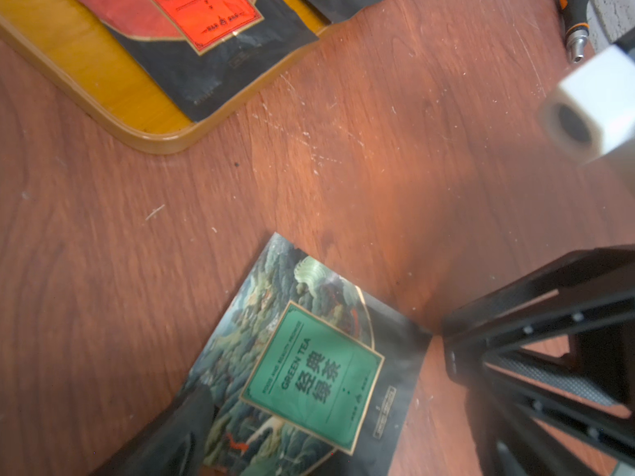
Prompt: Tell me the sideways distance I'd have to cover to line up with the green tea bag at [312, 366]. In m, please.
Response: 0.013 to the left

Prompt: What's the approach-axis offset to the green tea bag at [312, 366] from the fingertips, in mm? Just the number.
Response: 21

